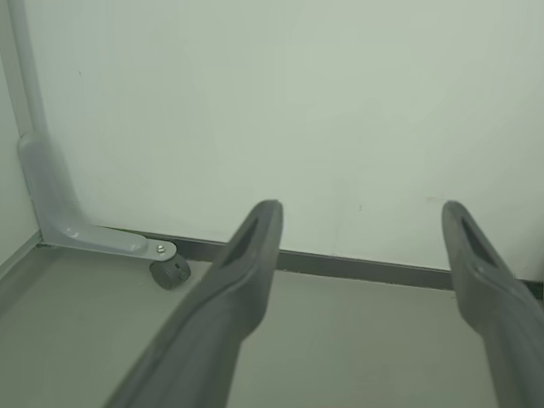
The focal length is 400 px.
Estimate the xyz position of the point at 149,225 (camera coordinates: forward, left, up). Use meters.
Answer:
(0.770, 0.213, -0.038)

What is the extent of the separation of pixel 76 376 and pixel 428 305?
58.4 cm

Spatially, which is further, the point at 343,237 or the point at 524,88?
the point at 343,237

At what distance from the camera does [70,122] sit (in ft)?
2.20

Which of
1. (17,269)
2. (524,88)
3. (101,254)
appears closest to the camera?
(524,88)

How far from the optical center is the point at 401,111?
57.8 cm

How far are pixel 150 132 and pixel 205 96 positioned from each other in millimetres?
111

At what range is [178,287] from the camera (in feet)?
2.42

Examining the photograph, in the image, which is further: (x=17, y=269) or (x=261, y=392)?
(x=17, y=269)

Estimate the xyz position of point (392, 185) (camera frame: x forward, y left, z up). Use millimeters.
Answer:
(653, -204, 32)

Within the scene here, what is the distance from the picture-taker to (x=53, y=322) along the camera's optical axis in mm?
668

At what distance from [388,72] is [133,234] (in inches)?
19.69

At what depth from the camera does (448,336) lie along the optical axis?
2.234 feet

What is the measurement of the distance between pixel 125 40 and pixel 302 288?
0.49m

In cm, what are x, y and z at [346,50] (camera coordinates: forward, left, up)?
(54.4, -10.4, 21.5)

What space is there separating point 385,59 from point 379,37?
0.03 meters

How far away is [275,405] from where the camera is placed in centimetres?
57.5

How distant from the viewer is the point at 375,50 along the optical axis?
1.759 ft

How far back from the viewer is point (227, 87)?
603 mm

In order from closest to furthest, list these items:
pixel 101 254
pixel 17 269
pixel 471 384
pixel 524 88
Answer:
pixel 524 88 → pixel 471 384 → pixel 17 269 → pixel 101 254

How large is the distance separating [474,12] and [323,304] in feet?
1.76

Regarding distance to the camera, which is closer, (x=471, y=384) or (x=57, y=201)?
(x=471, y=384)

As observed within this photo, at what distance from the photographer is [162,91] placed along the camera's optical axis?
0.62 m
